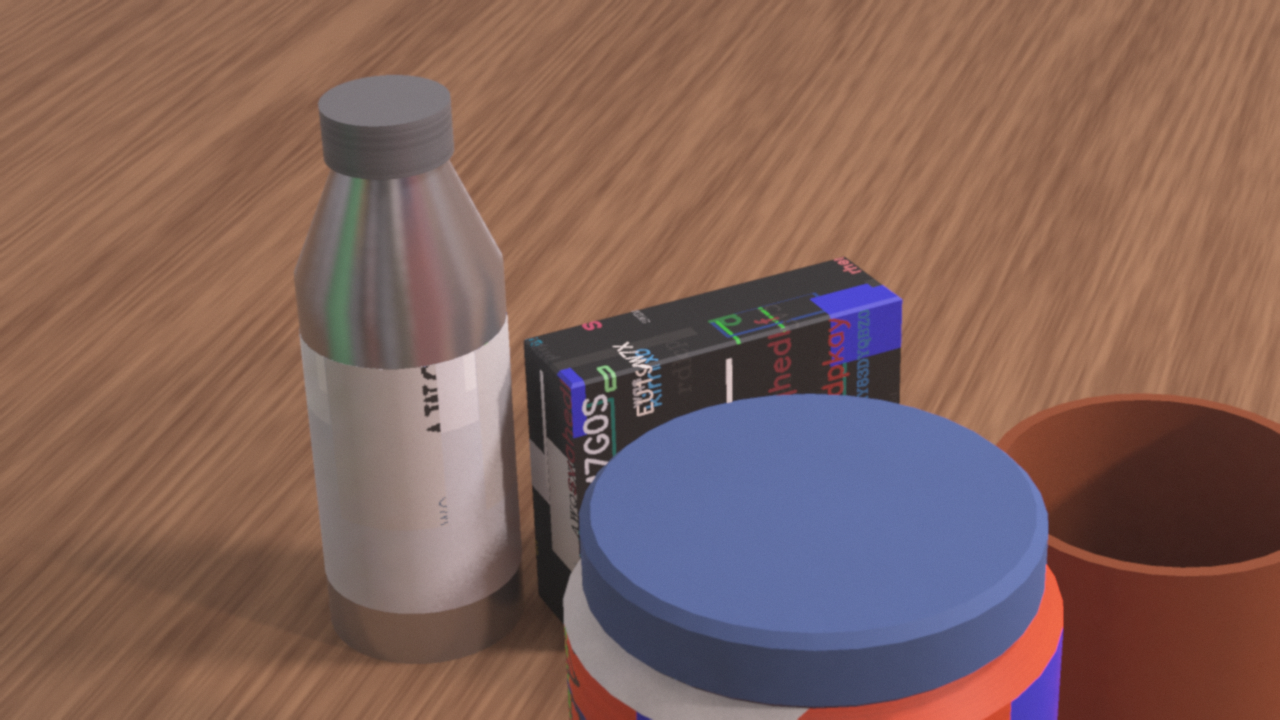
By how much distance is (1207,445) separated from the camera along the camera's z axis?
21.51 inches

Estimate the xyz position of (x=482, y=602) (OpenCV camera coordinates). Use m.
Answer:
(-0.039, 0.059, 0.597)

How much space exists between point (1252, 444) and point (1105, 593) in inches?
2.73

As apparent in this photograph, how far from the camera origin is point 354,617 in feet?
1.965

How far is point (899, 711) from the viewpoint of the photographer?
396 mm

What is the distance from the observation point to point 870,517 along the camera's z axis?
0.418 meters

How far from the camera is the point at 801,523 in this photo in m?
0.417

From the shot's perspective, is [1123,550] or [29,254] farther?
[29,254]

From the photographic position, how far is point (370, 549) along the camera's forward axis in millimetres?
585

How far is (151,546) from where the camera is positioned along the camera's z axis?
0.649 metres

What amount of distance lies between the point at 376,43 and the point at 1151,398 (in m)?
0.492

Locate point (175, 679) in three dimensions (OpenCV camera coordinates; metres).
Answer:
(-0.114, 0.078, 0.596)

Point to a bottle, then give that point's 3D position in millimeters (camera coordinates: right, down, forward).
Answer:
[408, 384], at (-53, 6, 561)

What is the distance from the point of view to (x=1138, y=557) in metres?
0.566

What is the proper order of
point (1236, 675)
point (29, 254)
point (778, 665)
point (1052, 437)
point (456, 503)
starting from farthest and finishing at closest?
point (29, 254)
point (456, 503)
point (1052, 437)
point (1236, 675)
point (778, 665)

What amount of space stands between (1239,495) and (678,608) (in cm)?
19.9

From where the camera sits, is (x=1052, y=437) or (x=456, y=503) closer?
(x=1052, y=437)
